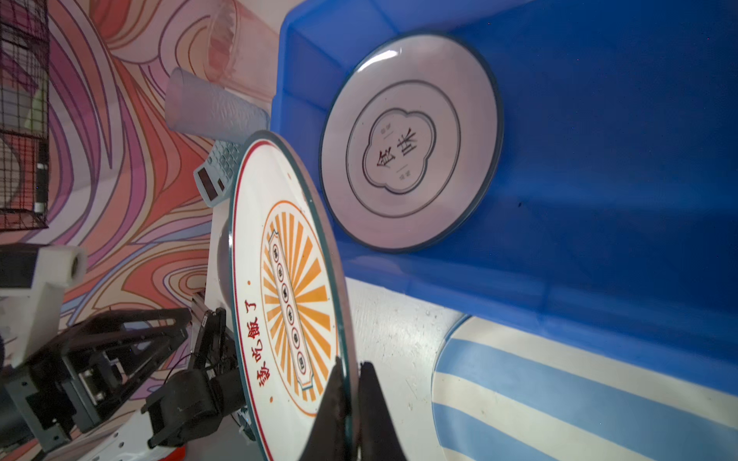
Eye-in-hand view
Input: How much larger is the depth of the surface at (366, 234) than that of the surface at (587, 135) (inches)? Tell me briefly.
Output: Roughly 2.9 inches.
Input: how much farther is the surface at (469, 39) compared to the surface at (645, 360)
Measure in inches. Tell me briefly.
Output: Close to 5.2 inches.
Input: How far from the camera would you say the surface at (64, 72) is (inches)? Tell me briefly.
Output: 16.4 inches from the camera.
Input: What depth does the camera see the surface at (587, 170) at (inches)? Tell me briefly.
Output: Roughly 7.9 inches.
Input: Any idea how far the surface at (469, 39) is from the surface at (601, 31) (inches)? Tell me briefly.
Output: Close to 3.8 inches.
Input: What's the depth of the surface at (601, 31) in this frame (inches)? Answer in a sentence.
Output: It's roughly 7.8 inches from the lens.
